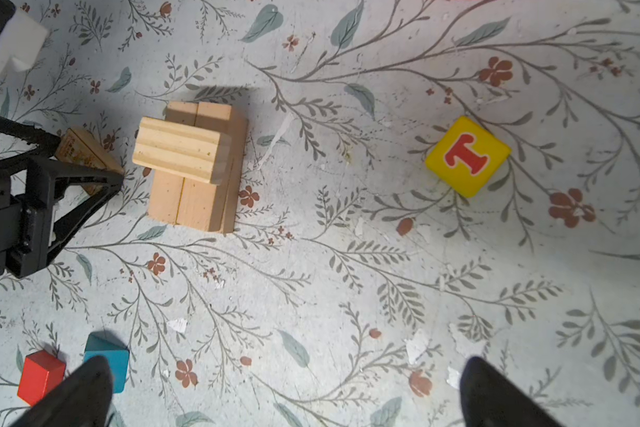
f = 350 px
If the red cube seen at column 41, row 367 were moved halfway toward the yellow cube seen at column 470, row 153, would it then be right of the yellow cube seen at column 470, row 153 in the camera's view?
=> no
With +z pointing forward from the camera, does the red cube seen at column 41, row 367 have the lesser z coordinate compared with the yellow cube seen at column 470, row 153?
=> no
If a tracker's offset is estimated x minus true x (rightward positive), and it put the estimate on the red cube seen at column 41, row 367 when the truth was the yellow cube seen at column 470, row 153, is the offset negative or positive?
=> negative
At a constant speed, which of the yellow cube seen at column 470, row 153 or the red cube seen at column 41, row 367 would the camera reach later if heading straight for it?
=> the red cube
